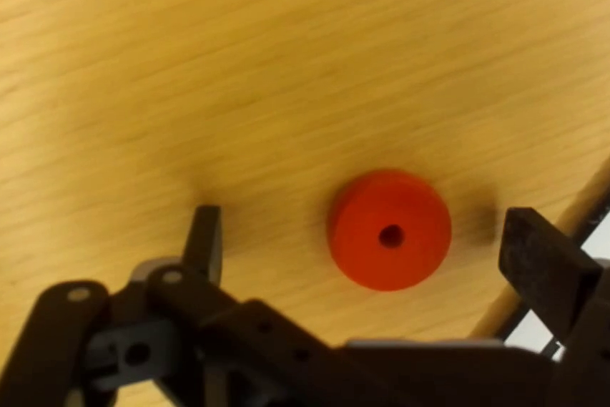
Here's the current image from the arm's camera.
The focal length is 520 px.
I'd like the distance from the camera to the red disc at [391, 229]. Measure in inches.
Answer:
Around 6.2 in.
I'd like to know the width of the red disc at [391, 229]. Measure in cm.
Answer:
3.6 cm, roughly.
